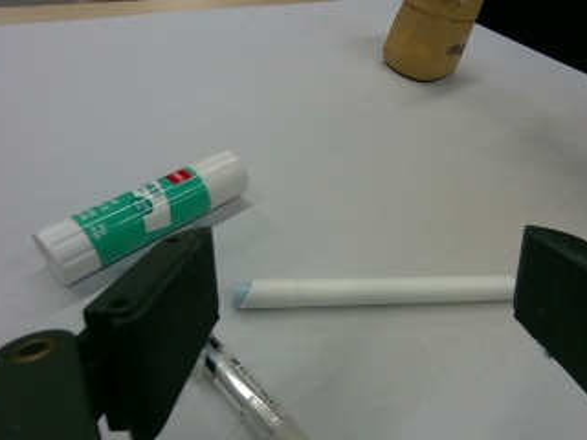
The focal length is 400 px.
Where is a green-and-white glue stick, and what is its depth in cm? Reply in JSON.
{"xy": [143, 215], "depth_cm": 17.6}
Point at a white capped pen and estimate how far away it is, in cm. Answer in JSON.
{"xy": [373, 292], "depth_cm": 18.6}
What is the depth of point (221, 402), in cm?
14.5
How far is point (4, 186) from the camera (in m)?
0.199
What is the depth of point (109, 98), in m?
0.274
